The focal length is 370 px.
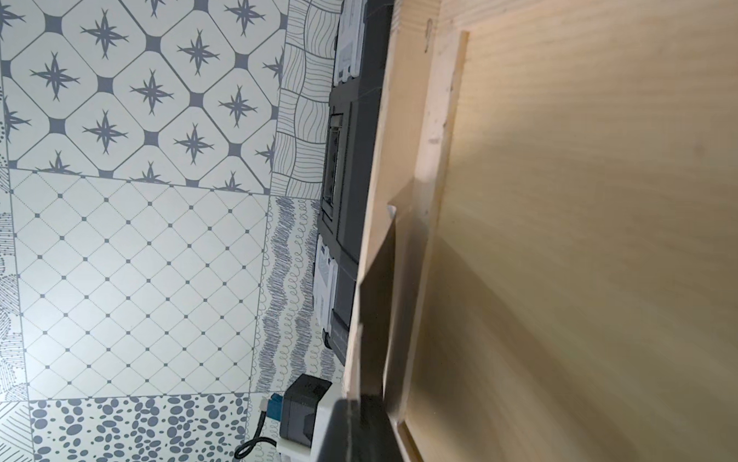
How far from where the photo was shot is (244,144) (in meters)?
0.532

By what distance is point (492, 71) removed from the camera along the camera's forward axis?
0.355 feet

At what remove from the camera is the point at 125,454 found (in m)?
0.654

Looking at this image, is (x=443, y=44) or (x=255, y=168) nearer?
(x=443, y=44)

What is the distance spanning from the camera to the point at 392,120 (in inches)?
5.59

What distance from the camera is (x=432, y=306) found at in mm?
131

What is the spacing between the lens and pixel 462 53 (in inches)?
4.81

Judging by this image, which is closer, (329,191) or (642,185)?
(642,185)

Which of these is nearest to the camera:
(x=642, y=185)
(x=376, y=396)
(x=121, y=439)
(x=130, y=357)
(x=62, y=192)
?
(x=642, y=185)

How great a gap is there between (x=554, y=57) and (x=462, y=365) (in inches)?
3.14

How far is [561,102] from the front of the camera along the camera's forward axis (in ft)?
0.275

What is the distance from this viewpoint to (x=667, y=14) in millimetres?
63

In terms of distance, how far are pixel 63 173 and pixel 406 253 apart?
0.547 m

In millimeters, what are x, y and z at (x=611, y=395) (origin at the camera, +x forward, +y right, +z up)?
(68, 42, -26)

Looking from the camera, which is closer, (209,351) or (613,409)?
(613,409)

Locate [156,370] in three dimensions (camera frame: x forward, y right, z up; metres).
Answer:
(0.616, -0.357, -0.215)

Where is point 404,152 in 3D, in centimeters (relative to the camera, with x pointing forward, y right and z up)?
(14.5, 1.4, 2.9)

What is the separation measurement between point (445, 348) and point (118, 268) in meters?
0.581

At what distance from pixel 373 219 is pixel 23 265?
0.604 meters

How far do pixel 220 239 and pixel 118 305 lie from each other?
7.16 inches

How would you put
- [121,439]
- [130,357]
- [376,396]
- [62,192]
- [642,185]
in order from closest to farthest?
[642,185] → [376,396] → [62,192] → [130,357] → [121,439]

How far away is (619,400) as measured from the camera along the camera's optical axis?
0.219 feet

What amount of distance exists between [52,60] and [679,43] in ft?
1.986
